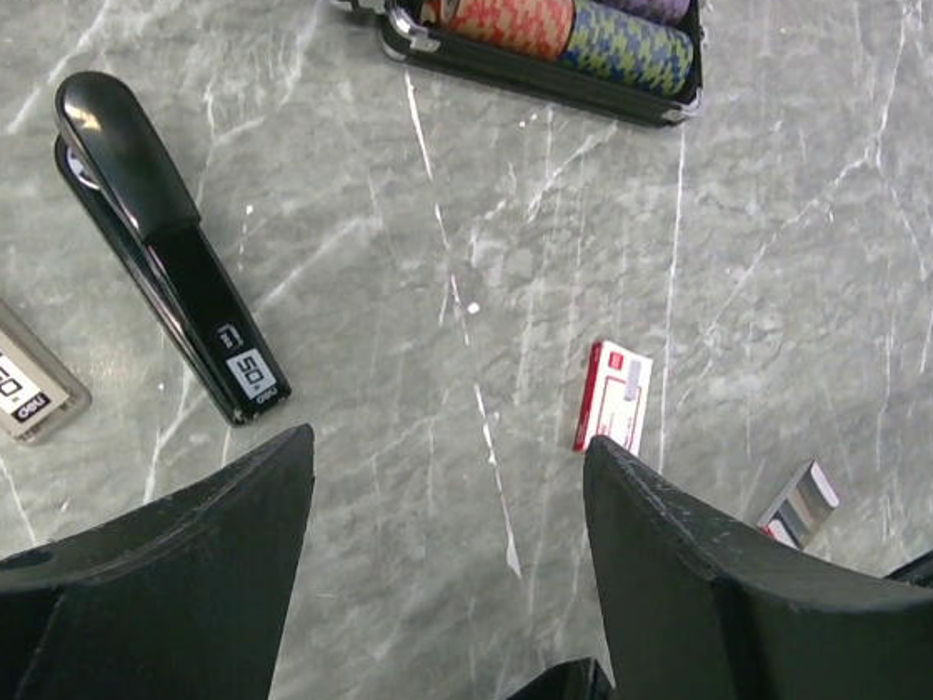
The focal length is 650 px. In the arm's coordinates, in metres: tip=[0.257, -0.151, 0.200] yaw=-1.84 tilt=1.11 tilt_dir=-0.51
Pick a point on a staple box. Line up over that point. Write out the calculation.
Staple box: pixel (613, 395)
Spot straight below the gripper: (292, 461)
Gap right in the picture ≈ 0.181 m
Gap up in the picture ≈ 0.043 m
Picture right, in the arm's axes = (cos(yaw), sin(yaw)) = (cos(-1.84), sin(-1.84)) = (-0.266, -0.964)
Picture up, in the arm's axes = (-sin(yaw), cos(yaw)) = (0.964, -0.266)
Move = gap right × picture right + gap up × picture up = 0.181 × (-0.266, -0.964) + 0.043 × (0.964, -0.266) = (-0.007, -0.186) m
New position = tip + move = (0.257, -0.151) + (-0.007, -0.186) = (0.250, -0.337) m
Distance to move = √((-0.007)² + (-0.186)²) = 0.186 m
Lined up before the move (within 0.02 m)? 0.186 ≥ 0.02, so no
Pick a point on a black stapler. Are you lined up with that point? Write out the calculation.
Black stapler: pixel (165, 245)
Spot straight below the gripper: (292, 461)
Gap right in the picture ≈ -0.064 m
Gap up in the picture ≈ 0.079 m
Picture right, in the arm's axes = (cos(yaw), sin(yaw)) = (cos(-1.84), sin(-1.84)) = (-0.266, -0.964)
Picture up, in the arm's axes = (-sin(yaw), cos(yaw)) = (0.964, -0.266)
Move = gap right × picture right + gap up × picture up = -0.064 × (-0.266, -0.964) + 0.079 × (0.964, -0.266) = (0.093, 0.041) m
New position = tip + move = (0.257, -0.151) + (0.093, 0.041) = (0.350, -0.110) m
Distance to move = √(0.093² + 0.041²) = 0.102 m
Lined up (within 0.02 m)? 0.102 ≥ 0.02, so no
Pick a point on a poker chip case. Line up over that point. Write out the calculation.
Poker chip case: pixel (493, 65)
Spot straight below the gripper: (292, 461)
Gap right in the picture ≈ 0.090 m
Gap up in the picture ≈ 0.220 m
Picture right, in the arm's axes = (cos(yaw), sin(yaw)) = (cos(-1.84), sin(-1.84)) = (-0.266, -0.964)
Picture up, in the arm's axes = (-sin(yaw), cos(yaw)) = (0.964, -0.266)
Move = gap right × picture right + gap up × picture up = 0.090 × (-0.266, -0.964) + 0.220 × (0.964, -0.266) = (0.188, -0.145) m
New position = tip + move = (0.257, -0.151) + (0.188, -0.145) = (0.445, -0.296) m
Distance to move = √(0.188² + (-0.145)²) = 0.237 m
Lined up before the move (within 0.02 m)? 0.237 ≥ 0.02, so no
